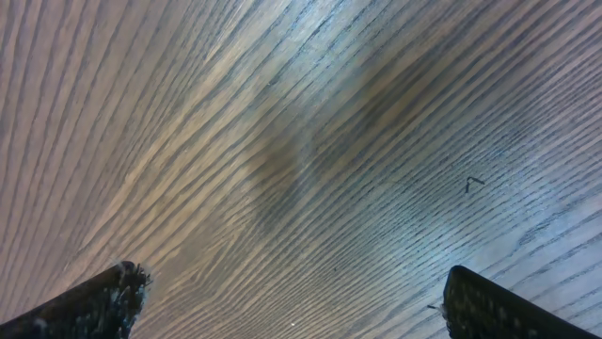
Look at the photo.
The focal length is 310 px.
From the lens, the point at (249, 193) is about 173 mm away.
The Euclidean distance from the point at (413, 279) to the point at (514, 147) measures 85 mm.
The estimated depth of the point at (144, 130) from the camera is 175 mm.
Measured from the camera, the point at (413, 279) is 168 mm away.
